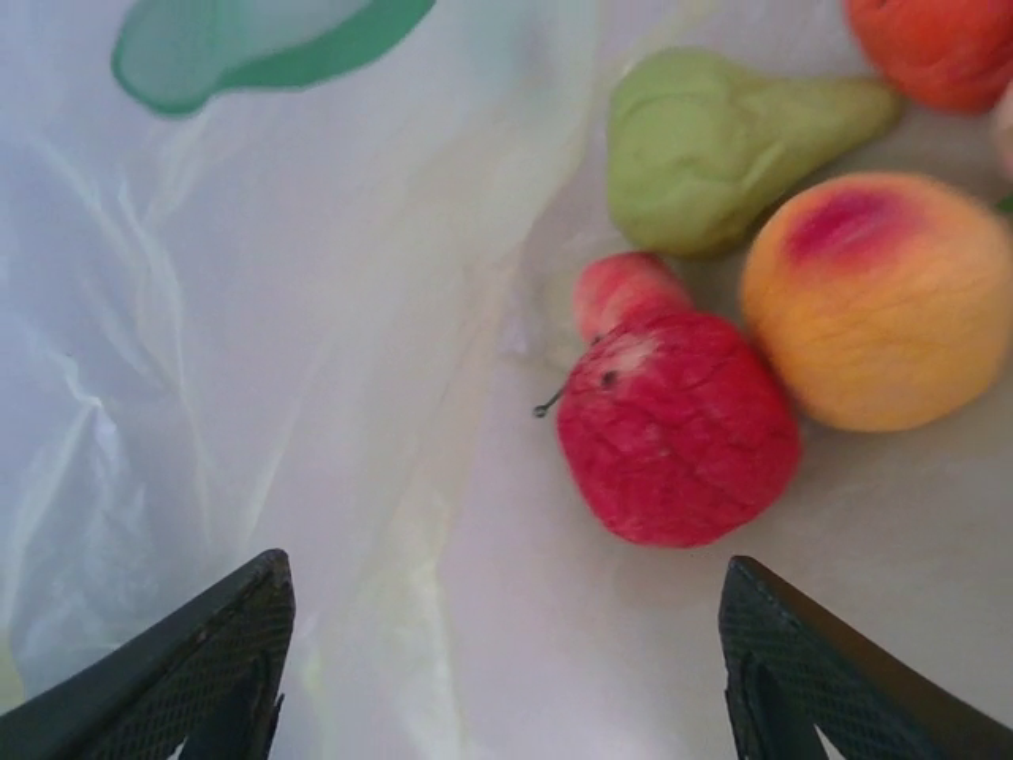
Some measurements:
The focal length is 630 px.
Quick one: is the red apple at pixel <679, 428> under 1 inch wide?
No
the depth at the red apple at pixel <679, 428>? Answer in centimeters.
It's roughly 16.2 centimeters from the lens.
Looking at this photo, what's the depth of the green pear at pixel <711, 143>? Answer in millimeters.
Approximately 181 millimeters.
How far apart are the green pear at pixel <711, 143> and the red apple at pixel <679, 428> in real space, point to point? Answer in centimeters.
approx 8.5 centimeters
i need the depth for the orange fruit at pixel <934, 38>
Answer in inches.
Depth: 6.5 inches.
